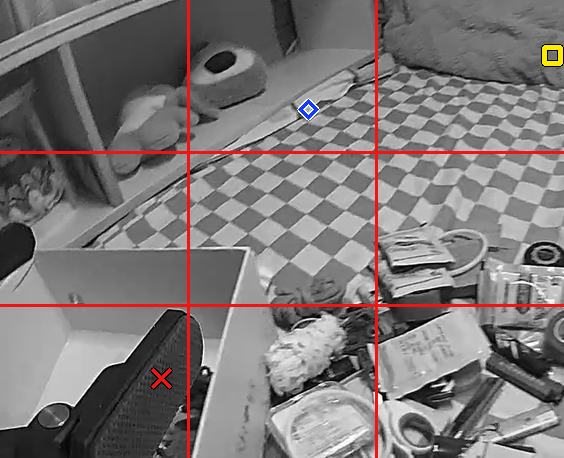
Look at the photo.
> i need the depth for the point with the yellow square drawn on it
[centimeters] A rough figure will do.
74
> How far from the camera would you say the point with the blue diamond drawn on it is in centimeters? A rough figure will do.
85
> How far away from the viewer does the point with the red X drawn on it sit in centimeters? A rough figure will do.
10
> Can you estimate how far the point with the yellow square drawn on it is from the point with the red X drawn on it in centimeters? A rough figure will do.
91
